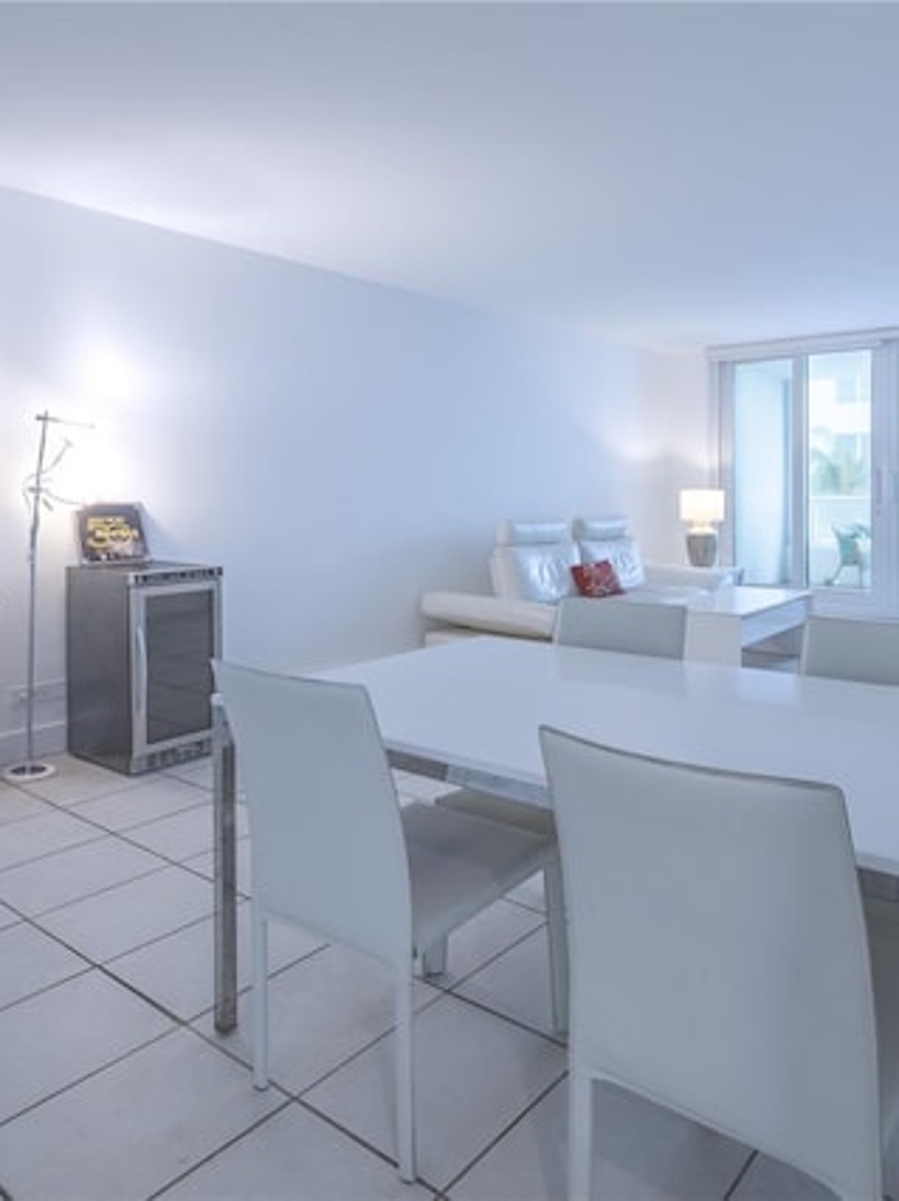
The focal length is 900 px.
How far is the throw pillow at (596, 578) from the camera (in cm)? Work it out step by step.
Edges: (571, 578), (620, 578)
Actual size: about 30.6 cm
Apparent size = 620 - 571 = 49 px
Depth = focal length * actual size / apparent size = 900 * 30.6 / 49 = 562.0 cm
